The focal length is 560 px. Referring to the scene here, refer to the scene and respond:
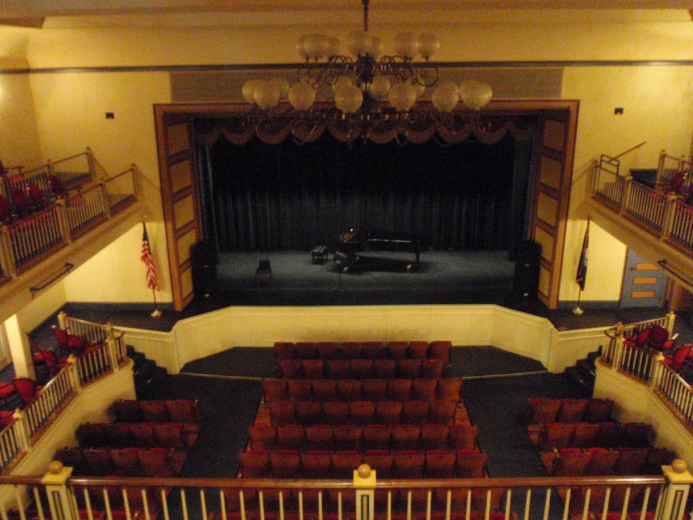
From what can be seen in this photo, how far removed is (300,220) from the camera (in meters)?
15.2

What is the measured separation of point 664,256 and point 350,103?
605cm

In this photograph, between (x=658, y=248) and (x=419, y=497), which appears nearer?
(x=419, y=497)

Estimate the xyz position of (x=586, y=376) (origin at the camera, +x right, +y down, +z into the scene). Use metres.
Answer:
(4.51, 2.20, 10.53)

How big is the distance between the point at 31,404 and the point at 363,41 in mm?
6493

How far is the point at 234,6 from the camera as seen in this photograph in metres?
8.66

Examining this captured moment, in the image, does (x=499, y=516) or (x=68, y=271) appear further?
(x=68, y=271)

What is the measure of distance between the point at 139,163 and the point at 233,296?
349cm

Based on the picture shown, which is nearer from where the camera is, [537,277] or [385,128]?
[385,128]

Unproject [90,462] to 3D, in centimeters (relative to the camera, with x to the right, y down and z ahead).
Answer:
(-356, 281, 779)

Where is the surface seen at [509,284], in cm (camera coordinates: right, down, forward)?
(383, 56, 1316)

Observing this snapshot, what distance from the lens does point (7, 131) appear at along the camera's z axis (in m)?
10.4

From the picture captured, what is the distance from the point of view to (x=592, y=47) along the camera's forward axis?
33.8 feet

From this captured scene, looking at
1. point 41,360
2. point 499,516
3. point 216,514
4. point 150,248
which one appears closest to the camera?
point 499,516

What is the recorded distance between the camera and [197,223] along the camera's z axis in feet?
42.0

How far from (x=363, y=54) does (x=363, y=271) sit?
27.5ft

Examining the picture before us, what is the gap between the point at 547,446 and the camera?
865 centimetres

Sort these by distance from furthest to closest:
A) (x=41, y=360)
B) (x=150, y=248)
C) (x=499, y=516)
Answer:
(x=150, y=248) → (x=41, y=360) → (x=499, y=516)

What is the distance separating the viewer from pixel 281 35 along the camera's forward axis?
404 inches

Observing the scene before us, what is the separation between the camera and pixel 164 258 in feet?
38.8

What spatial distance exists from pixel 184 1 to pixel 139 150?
4046 millimetres

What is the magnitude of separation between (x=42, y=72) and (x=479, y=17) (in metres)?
8.33

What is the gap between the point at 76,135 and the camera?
11.2 m
